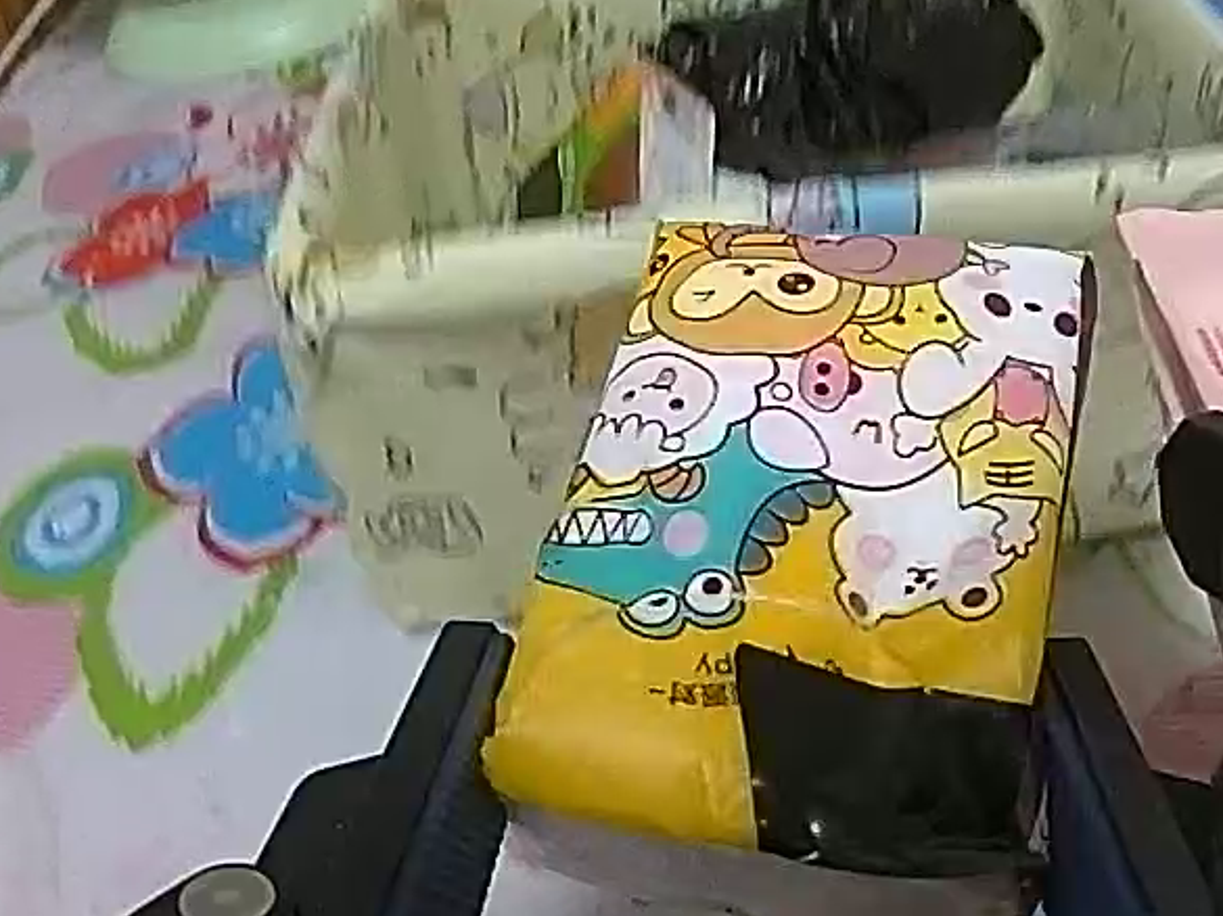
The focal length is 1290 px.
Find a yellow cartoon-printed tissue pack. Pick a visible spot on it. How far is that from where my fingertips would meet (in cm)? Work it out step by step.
Where the fingertips would meet: pixel (753, 659), depth ≈ 13.1 cm
Yellow cartoon-printed tissue pack: pixel (818, 517), depth ≈ 11.6 cm
Ahead = object depth - fingertip depth = 11.6 - 13.1 = -1.5 cm
Right of the fingertips ≈ 0.6 cm
Down from the fingertips ≈ -1.7 cm
Total distance = √(ahead² + right² + down²) = √((-1.5)² + 0.6² + (-1.7)²) = 2.3 cm
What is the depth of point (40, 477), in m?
0.321
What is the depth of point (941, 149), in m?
0.307
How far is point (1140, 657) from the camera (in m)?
0.250
